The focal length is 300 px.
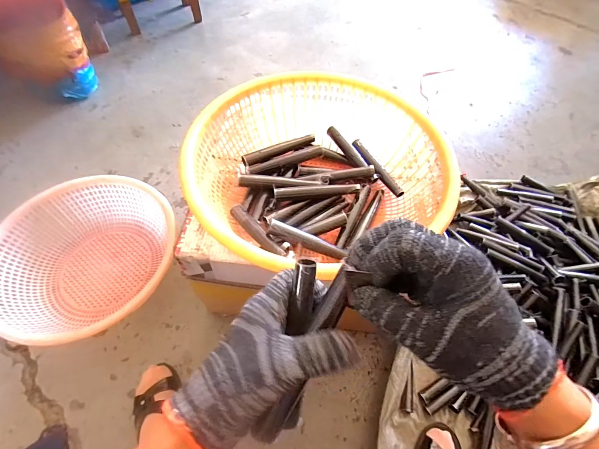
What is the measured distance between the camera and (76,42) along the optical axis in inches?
39.77

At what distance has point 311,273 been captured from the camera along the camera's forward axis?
237 millimetres

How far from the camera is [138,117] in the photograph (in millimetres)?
1071

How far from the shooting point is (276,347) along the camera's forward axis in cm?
20.4

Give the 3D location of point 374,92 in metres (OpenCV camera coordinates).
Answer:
(0.139, -0.244, 0.564)

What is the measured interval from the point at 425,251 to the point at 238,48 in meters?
1.447

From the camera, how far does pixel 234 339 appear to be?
0.705 feet

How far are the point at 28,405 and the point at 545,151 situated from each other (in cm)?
159.5

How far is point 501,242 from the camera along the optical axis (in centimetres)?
79.1

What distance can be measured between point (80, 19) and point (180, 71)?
16.71 inches

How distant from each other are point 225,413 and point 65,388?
0.683 meters

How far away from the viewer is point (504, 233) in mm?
818

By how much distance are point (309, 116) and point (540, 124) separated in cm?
103.9

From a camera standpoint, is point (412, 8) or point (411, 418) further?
point (412, 8)

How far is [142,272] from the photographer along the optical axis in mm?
788

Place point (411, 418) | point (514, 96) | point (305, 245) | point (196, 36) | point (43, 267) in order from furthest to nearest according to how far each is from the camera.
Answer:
point (196, 36) → point (514, 96) → point (43, 267) → point (411, 418) → point (305, 245)

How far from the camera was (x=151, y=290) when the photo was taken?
659 millimetres

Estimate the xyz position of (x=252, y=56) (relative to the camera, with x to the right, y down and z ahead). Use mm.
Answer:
(-203, -722, 1309)

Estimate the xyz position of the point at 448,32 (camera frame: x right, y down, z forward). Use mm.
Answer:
(722, -934, 1477)

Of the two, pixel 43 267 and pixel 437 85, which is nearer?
pixel 43 267

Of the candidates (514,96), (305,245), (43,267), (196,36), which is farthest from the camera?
(196,36)

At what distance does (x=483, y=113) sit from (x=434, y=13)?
0.777m

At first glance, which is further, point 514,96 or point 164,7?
point 164,7
